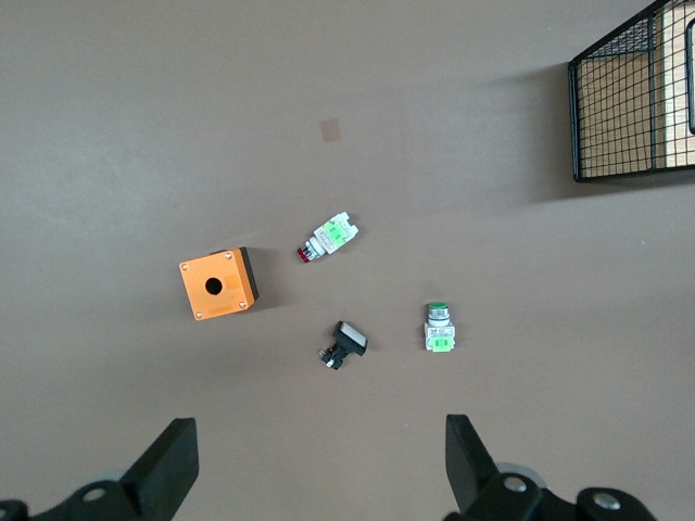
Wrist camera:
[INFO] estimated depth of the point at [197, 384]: 0.61 metres
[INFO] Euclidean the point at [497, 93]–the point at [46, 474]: 0.86 metres
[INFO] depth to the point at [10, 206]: 0.58 metres
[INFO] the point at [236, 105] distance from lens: 0.55 metres
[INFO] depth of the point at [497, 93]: 0.55 metres
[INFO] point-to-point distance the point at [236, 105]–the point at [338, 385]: 0.41 metres
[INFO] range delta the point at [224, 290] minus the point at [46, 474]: -0.11 metres
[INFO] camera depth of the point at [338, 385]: 0.61 metres
